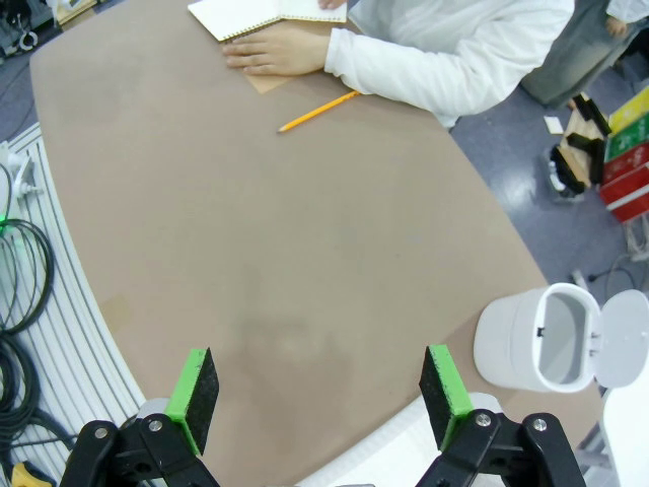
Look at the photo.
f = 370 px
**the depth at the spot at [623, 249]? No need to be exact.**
1.7 m.

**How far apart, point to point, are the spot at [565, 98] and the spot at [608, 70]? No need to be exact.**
1.3 m.

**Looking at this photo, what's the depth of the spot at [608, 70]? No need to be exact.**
2.2 m.

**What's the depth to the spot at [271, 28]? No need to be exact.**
0.5 m.

